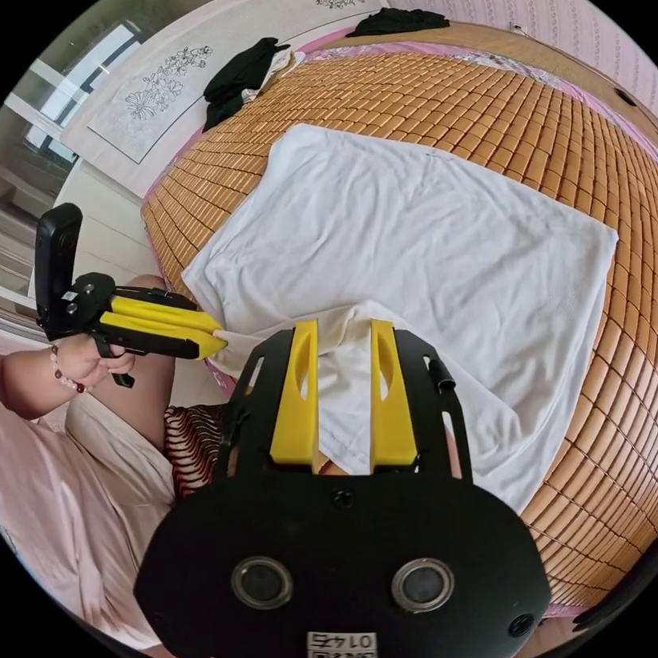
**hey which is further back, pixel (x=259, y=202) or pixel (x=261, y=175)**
Pixel (x=261, y=175)

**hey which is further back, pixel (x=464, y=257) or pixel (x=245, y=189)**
Pixel (x=245, y=189)

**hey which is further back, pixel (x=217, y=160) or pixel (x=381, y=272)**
Pixel (x=217, y=160)

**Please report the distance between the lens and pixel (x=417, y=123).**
24.5 centimetres

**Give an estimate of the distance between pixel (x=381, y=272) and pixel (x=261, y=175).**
29.8 centimetres

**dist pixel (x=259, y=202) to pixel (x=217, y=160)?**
33.7 centimetres

